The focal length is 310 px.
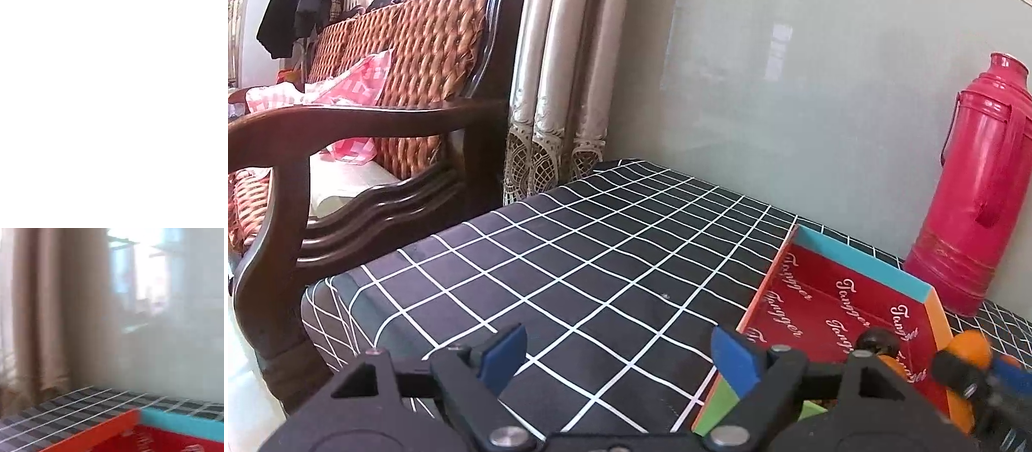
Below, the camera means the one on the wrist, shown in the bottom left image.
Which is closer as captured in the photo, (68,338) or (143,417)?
(143,417)

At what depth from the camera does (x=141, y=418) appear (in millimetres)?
356

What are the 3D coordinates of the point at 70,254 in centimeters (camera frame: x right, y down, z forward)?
(-10.8, -22.0, 79.0)

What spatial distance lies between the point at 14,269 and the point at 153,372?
0.392 m

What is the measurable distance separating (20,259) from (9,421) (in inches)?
14.67

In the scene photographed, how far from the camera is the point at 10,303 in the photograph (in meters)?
0.701

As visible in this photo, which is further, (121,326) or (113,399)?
(121,326)

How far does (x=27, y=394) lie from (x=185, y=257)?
1.486 feet

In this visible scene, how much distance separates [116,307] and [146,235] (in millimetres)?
171

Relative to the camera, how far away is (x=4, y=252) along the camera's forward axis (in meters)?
0.717

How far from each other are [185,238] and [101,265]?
21.2cm

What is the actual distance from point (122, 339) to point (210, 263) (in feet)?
0.825

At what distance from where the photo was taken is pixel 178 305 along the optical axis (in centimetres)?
60.8

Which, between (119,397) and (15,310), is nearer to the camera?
(119,397)

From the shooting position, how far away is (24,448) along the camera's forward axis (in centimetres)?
40.2

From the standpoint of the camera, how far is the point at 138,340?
2.198 feet

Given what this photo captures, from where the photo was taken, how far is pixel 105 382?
737 millimetres

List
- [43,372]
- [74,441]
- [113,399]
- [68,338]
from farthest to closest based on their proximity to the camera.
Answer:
[68,338]
[43,372]
[113,399]
[74,441]

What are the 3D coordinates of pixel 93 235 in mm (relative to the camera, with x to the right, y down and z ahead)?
(-52, -254, 740)

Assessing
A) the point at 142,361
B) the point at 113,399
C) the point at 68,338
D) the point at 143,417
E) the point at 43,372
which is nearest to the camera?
the point at 143,417

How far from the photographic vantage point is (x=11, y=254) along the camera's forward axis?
2.283 feet

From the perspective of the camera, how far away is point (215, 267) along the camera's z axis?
55.5 centimetres

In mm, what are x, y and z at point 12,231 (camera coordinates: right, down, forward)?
(-237, -261, 694)
